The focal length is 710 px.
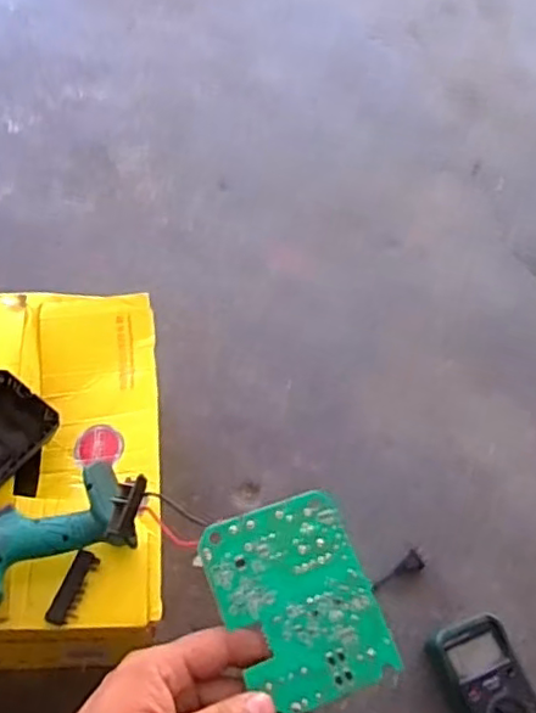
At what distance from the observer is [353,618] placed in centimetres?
38.1

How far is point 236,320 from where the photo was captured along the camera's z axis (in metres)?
1.12

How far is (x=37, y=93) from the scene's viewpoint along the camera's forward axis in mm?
1358

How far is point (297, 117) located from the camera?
1.41 meters

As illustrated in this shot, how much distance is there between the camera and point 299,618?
0.37 meters

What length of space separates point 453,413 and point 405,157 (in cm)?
54.9

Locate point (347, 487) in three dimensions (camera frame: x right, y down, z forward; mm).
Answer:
(111, 184, 1009)

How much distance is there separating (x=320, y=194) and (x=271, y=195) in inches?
3.61

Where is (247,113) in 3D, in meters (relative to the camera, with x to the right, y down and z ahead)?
(-0.041, -0.471, 1.386)

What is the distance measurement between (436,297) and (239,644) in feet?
3.00

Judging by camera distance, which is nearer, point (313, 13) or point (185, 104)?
point (185, 104)

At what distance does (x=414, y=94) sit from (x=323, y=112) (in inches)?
8.02

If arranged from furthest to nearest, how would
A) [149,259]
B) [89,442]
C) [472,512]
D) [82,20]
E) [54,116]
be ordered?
[82,20]
[54,116]
[149,259]
[472,512]
[89,442]

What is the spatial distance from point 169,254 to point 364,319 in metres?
0.34

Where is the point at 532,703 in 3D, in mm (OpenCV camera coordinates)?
(302, 398, 836)

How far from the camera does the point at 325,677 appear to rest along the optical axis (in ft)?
1.20

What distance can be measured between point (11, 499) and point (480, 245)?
0.91 m

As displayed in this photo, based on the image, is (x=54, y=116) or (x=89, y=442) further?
(x=54, y=116)

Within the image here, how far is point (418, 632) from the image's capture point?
899mm

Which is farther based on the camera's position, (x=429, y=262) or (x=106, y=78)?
(x=106, y=78)

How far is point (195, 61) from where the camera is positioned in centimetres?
146.9

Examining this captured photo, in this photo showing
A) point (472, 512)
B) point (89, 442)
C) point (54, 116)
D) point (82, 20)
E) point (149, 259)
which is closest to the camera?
point (89, 442)

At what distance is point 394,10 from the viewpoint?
1.65m
